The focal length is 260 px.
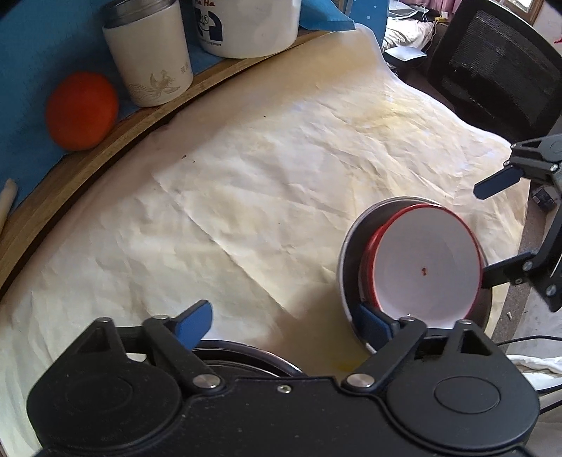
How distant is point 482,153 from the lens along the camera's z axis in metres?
0.25

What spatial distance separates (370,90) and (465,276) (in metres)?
0.28

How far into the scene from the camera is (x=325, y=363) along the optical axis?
6.97 inches

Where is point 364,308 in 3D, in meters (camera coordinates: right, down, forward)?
(0.045, 0.036, 0.137)

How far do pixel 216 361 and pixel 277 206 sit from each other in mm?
136

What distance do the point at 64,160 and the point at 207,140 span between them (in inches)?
5.99

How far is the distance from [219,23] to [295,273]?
0.24 m

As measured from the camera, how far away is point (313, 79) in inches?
11.08

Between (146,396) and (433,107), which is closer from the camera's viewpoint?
(146,396)

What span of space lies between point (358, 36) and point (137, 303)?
407 mm

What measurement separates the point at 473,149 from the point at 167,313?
0.39m

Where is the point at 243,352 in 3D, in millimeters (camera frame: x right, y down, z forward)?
(-25, 70, 156)

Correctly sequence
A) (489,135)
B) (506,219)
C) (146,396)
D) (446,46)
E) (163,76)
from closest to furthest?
(146,396) → (163,76) → (506,219) → (489,135) → (446,46)

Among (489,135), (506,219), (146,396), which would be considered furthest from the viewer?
(489,135)

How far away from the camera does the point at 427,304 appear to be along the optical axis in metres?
0.15

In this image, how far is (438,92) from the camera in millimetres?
727

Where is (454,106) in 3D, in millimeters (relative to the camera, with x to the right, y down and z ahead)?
(630, -500, 717)

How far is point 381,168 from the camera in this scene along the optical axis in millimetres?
243

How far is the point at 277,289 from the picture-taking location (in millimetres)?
197

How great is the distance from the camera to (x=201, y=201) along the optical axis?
0.23m

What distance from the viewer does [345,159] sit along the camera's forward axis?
0.25 m

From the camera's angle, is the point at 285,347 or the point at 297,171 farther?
the point at 297,171

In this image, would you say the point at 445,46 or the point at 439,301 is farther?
the point at 445,46
